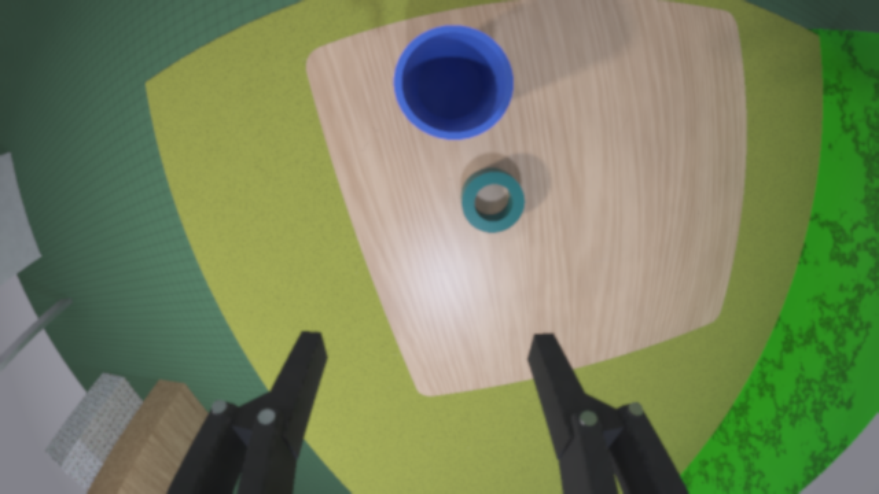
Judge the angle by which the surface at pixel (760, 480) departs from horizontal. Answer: ~90 deg
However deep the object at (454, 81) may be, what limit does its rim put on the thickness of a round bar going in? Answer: ~2 inches
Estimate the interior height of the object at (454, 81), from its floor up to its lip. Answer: ~3 inches
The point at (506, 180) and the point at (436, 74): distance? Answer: ~4 inches
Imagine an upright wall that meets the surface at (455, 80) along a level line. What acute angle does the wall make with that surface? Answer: ~90 deg
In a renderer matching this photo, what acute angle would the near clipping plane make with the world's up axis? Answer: ~65 deg
